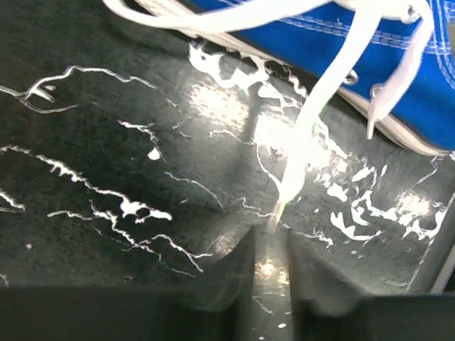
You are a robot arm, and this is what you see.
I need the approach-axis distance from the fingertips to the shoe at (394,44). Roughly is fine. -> 6 cm
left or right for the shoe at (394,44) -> Right
